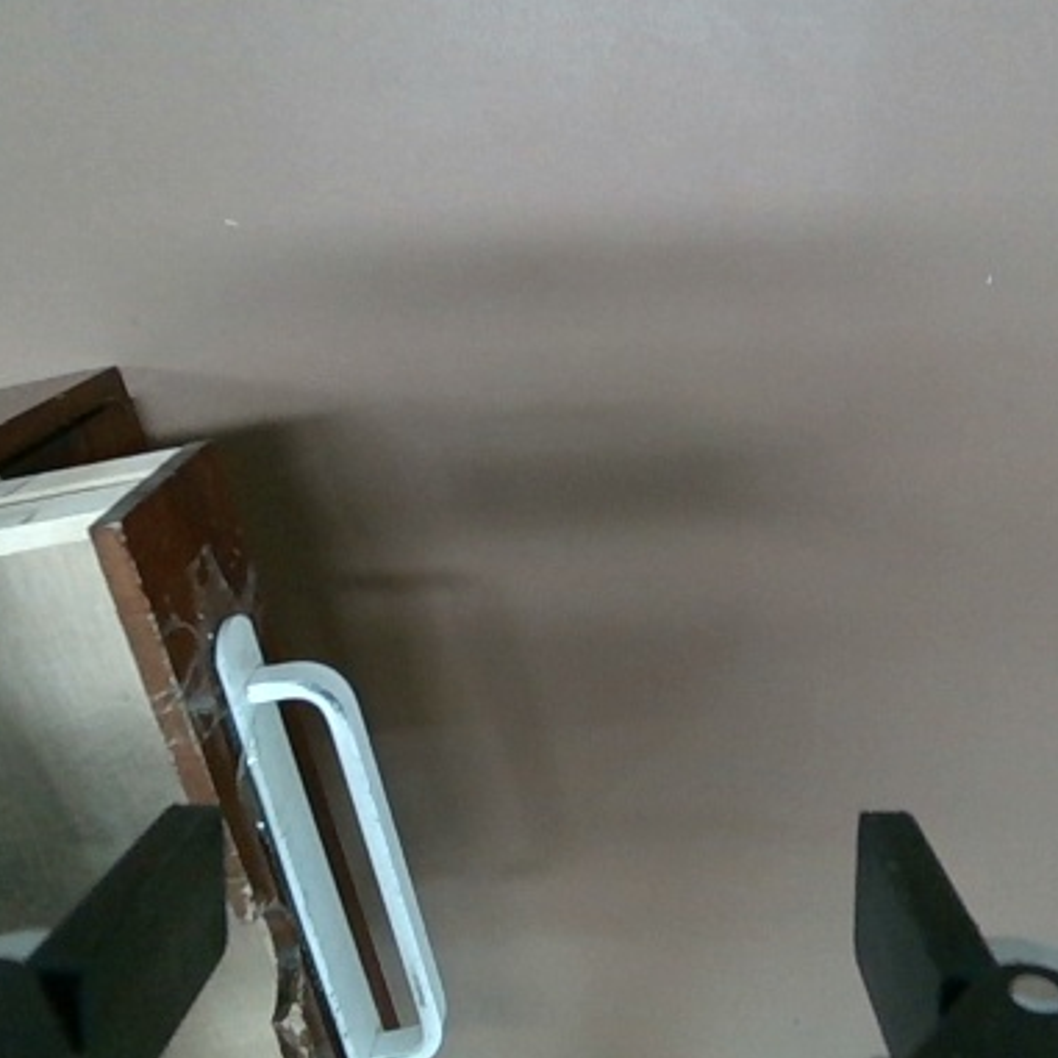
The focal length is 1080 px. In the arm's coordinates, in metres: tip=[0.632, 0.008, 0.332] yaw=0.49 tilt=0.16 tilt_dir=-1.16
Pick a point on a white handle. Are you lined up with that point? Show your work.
White handle: pixel (254, 684)
Going straight down, the gripper lands at: (589, 306)
Error right in the picture ≈ -0.108 m
Error up in the picture ≈ -0.091 m
Picture right, in the arm's axes = (cos(yaw), sin(yaw)) = (cos(0.49), sin(0.49)) = (0.882, 0.471)
Picture up, in the arm's axes = (-sin(yaw), cos(yaw)) = (-0.471, 0.882)
Move = error right × picture right + error up × picture up = -0.108 × (0.882, 0.471) + (-0.091) × (-0.471, 0.882) = (-0.052, -0.131) m
Goal = tip + move = (0.632, 0.008) + (-0.052, -0.131) = (0.580, -0.123) m
Distance to move = √((-0.052)² + (-0.131)²) = 0.141 m
Lined up (within 0.02 m)? 0.141 ≥ 0.02, so no
